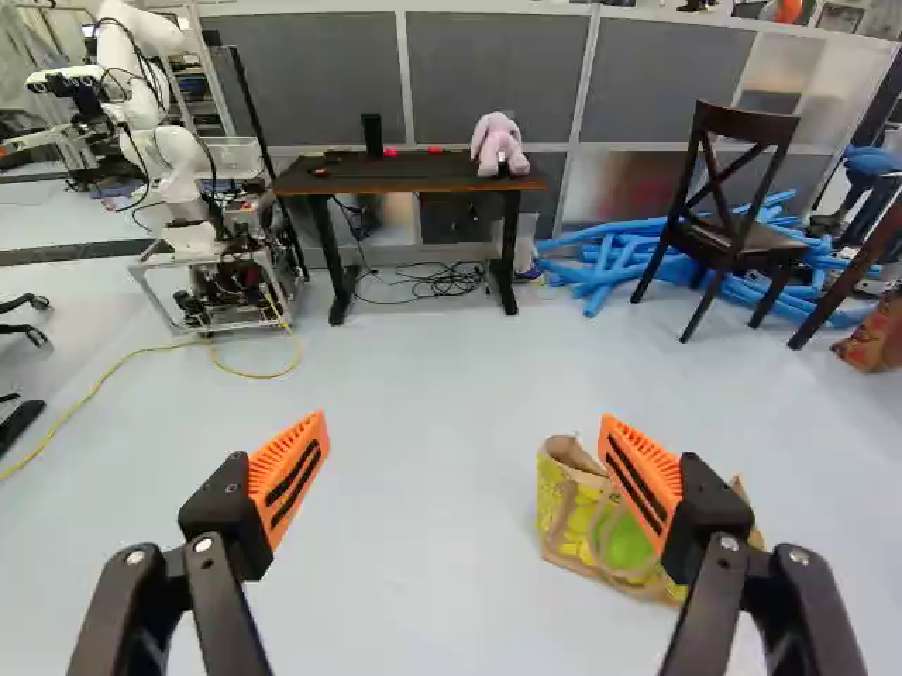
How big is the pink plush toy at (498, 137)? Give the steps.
Actual span: about 24.2 cm
Opposite edges: (497, 111), (500, 172)
Apparent span = sqrt((500 - 497)^2 + (172 - 111)^2) = 61 px
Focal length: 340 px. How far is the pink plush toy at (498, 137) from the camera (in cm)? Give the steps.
Distance = focal length * actual span / apparent span = 340 * 24.2 / 61 = 134.9 cm
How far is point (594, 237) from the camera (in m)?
2.050
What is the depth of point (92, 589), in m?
0.794
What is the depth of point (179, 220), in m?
1.301
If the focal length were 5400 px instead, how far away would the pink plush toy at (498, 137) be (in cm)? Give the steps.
Distance = focal length * actual span / apparent span = 5400 * 24.2 / 61 = 2142.3 cm
